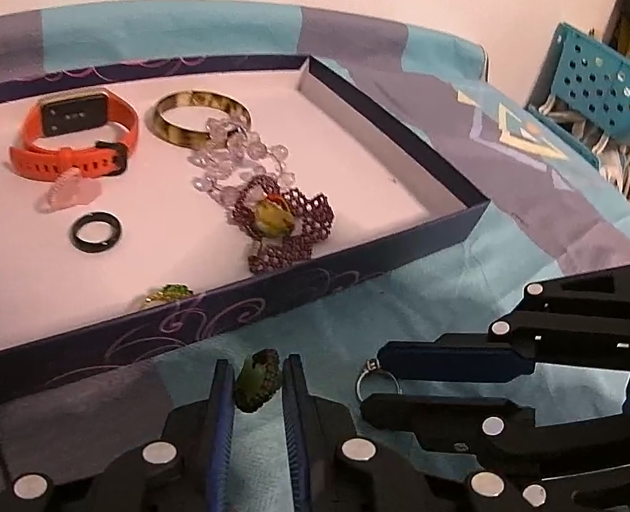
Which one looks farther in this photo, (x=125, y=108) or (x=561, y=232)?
(x=561, y=232)

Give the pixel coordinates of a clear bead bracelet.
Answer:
(238,156)

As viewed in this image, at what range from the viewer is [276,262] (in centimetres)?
18.3

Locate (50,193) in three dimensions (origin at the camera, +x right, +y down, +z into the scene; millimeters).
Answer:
(-119, -29, 163)

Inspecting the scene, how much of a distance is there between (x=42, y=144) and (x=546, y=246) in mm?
334

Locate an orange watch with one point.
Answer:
[75, 141]

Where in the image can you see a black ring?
(96, 235)

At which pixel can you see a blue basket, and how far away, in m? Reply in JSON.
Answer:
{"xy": [595, 83], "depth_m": 0.693}

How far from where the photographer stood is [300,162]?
0.25 meters

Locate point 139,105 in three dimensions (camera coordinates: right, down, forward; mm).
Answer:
(-109, -97, 240)

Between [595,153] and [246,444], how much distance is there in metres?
0.92

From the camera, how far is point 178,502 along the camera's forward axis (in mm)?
65

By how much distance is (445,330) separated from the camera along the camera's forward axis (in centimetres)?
19.1

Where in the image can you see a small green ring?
[256,383]

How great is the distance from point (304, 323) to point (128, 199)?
0.332 ft

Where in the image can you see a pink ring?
[64, 186]

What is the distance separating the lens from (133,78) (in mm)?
237

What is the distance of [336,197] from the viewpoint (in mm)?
235

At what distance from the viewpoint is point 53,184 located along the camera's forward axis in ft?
0.53

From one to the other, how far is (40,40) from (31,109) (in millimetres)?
130

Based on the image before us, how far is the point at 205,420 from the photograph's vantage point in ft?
0.29

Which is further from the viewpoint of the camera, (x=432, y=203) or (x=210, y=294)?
(x=432, y=203)

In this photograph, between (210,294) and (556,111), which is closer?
(210,294)
